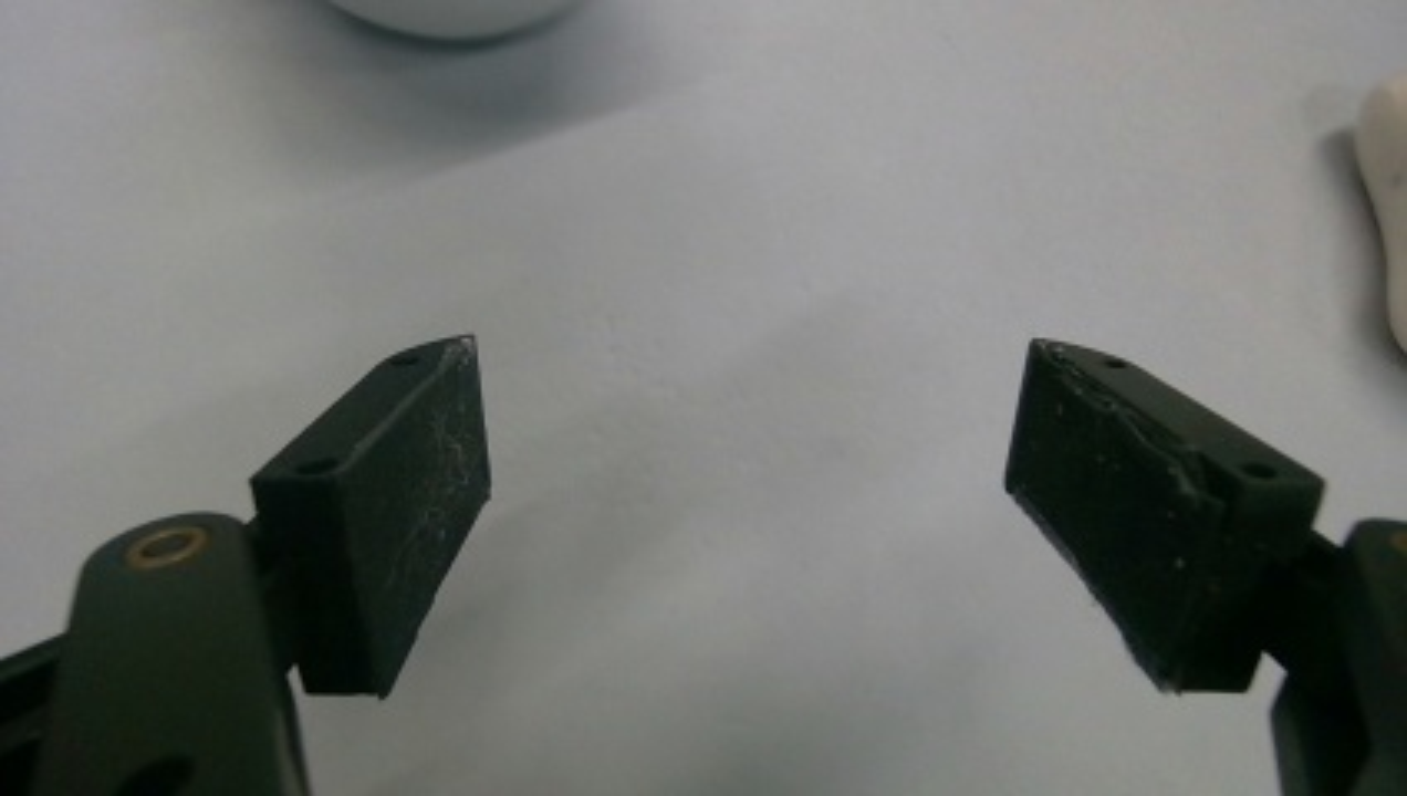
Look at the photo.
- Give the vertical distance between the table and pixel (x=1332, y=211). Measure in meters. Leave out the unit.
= 0.000
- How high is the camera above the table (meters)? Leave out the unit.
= 0.138
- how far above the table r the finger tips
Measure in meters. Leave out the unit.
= 0.041
